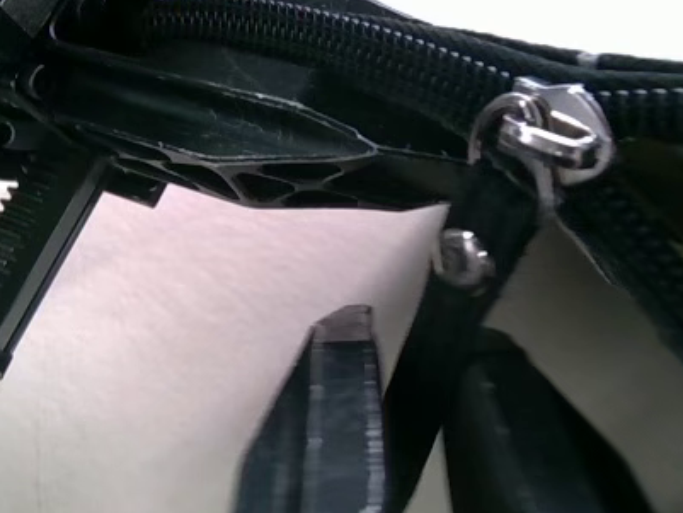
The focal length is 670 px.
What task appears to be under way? Gripping a zipper pull, probably to move the zipper
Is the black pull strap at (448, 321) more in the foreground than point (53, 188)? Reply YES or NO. YES
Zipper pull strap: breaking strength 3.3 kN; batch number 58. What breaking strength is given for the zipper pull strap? 3.3 kN
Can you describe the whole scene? A black zippered item runs across the top of the view, with a shiny metal slider and a dark strap hanging from it. Two dark gripper fingers reach in from the bottom on either side of the strap. Behind them is a plain, pale surface, and some black mechanical-looking parts show at the upper left.
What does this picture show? A close-up of a black zipper with a silver slider and a black pull strap, with dark gripper fingers around the strap and a pale surface behind.
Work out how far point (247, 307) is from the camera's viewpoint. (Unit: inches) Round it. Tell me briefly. The camera is 7 inches from point (247, 307).
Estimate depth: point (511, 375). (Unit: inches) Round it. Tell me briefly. Roughly 3 inches from the viewpoint.
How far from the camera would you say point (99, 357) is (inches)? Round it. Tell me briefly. 7 inches.
